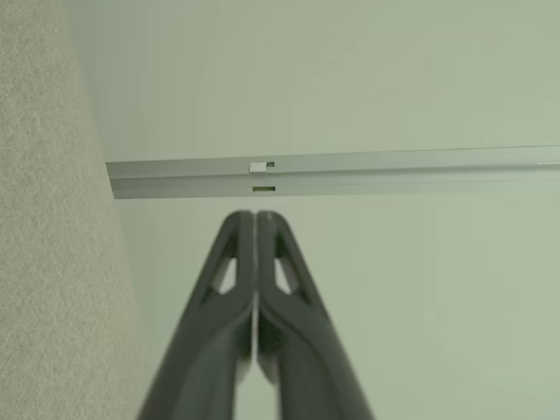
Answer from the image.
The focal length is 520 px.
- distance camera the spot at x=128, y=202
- 781 mm
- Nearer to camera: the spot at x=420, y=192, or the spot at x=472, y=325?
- The spot at x=420, y=192
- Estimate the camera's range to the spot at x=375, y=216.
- 794 mm
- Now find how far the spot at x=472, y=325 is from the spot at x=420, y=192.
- 289 mm
